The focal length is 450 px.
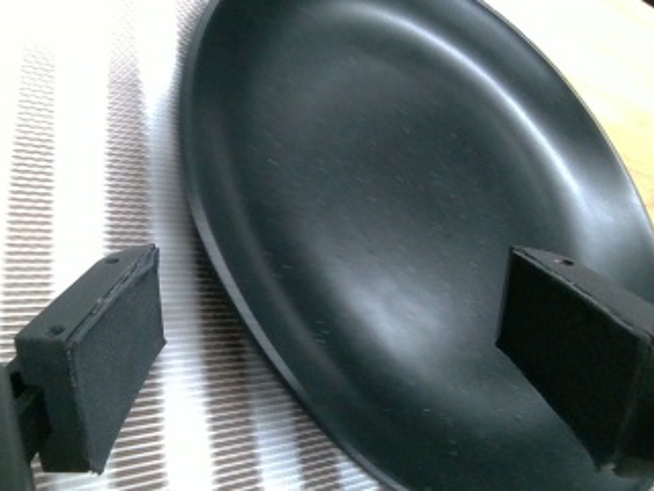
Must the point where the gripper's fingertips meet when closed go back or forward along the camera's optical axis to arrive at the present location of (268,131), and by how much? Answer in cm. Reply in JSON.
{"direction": "forward", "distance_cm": 3.6}

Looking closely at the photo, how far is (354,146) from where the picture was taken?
0.169m

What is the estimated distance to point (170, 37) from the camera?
0.147 metres

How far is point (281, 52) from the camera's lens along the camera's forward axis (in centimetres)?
16.5

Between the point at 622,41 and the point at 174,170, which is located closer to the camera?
the point at 174,170

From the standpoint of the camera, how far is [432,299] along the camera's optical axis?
0.519ft

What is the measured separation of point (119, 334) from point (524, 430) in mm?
118

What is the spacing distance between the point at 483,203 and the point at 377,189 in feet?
0.182

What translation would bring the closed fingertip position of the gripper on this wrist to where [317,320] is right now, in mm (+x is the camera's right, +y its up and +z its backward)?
(-3, -14, -14)

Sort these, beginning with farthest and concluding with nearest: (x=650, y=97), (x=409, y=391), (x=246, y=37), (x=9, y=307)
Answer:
(x=650, y=97)
(x=246, y=37)
(x=409, y=391)
(x=9, y=307)

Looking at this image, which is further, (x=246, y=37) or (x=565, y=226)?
(x=565, y=226)

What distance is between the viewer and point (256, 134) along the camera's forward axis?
0.146 metres

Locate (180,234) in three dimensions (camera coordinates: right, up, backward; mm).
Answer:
(-42, 3, -123)

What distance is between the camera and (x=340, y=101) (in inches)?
6.86

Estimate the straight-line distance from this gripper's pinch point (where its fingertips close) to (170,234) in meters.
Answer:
0.046

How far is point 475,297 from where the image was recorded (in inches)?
6.66

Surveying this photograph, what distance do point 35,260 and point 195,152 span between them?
47 mm

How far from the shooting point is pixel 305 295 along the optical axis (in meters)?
0.131

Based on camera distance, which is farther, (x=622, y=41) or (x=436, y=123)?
(x=622, y=41)

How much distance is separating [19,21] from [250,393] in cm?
12.5

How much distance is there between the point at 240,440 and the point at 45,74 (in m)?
0.114

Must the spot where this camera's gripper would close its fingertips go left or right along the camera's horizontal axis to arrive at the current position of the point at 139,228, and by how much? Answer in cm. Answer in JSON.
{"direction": "left", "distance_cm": 5.2}

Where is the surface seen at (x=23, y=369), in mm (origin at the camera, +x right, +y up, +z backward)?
(-42, -17, -58)

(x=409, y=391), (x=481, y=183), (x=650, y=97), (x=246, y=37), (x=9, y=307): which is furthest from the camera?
(x=650, y=97)

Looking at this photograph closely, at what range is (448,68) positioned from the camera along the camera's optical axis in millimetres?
216

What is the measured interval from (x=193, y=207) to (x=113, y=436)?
0.053 metres

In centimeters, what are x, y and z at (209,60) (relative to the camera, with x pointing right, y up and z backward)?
(-3.6, 5.7, -13.4)
